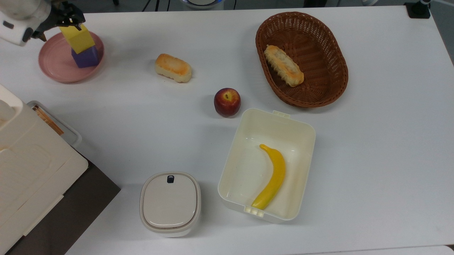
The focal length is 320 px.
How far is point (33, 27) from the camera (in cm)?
64.3
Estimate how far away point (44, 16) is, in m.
0.651
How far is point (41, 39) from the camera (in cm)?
79.8
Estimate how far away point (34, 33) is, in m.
0.765
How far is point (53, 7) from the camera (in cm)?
69.2
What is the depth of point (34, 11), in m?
0.614
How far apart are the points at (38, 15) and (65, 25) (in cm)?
13.0
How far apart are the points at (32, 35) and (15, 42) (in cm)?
16.2
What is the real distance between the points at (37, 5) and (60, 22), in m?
0.135
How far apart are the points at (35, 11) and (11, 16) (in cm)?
4.2
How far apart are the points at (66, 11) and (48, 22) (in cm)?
6.2
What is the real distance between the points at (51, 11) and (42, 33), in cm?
10.6
